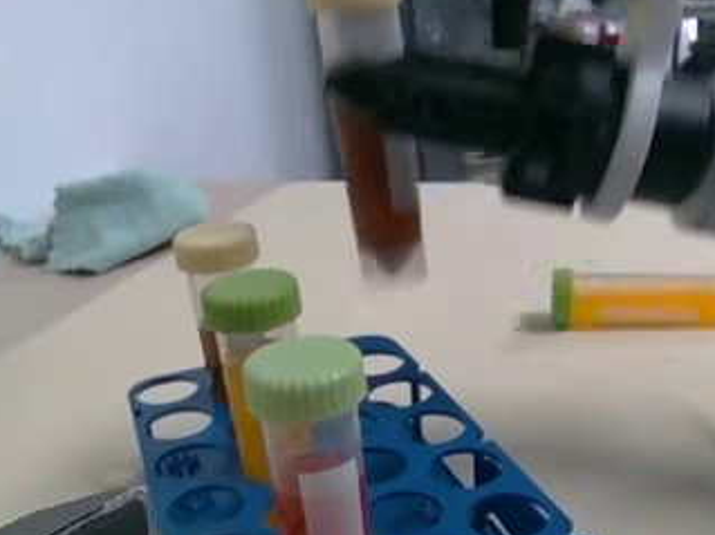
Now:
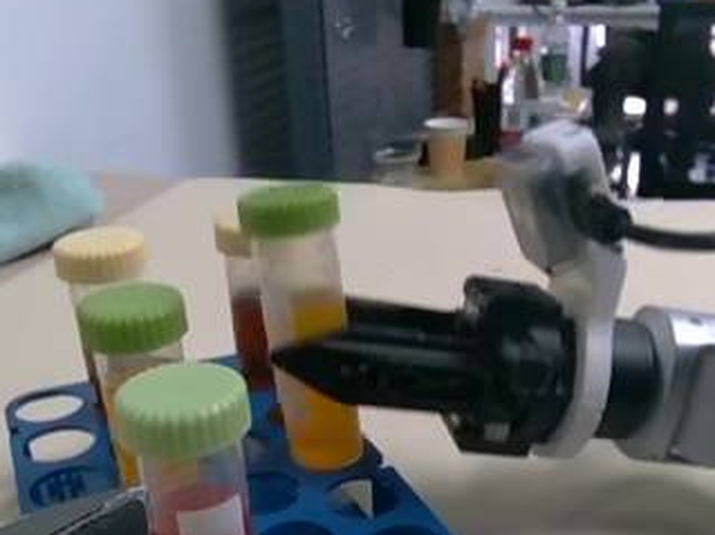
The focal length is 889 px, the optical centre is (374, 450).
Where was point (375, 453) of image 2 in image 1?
[475, 428]
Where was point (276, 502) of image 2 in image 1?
[384, 474]
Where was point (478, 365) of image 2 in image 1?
moved
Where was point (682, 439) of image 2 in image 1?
moved
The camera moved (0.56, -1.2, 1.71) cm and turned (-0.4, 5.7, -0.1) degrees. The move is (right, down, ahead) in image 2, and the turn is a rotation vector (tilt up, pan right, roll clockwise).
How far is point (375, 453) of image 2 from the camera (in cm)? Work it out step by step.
Same point in image 1: (475, 428)
Lens distortion: small
With the camera's turn undone = (475, 428) rotated by (0.4, -5.7, 0.1) degrees = (386, 422)
Shift in y = 422 - 453 = -31 px
Pixels from centre = 422 - 450 = -28 px
Depth = (focal length * move down - pixels from centre * move ahead) / shift = (889 * (-1.2) - (-28) * 1.71) / (-31) = (-1066.8 - (-47.88)) / (-31) = -1018.92 / (-31) = 32.9 cm
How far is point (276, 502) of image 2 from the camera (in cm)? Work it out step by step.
Same point in image 1: (384, 474)
Lens distortion: small
With the camera's turn undone = (384, 474) rotated by (0.4, -5.7, 0.1) degrees = (295, 468)
Shift in y = 468 - 502 = -34 px
Pixels from centre = 468 - 450 = 18 px
Depth = (focal length * move down - pixels from centre * move ahead) / shift = (889 * (-1.2) - 18 * 1.71) / (-34) = (-1066.8 - 30.78) / (-34) = -1097.58 / (-34) = 32.3 cm
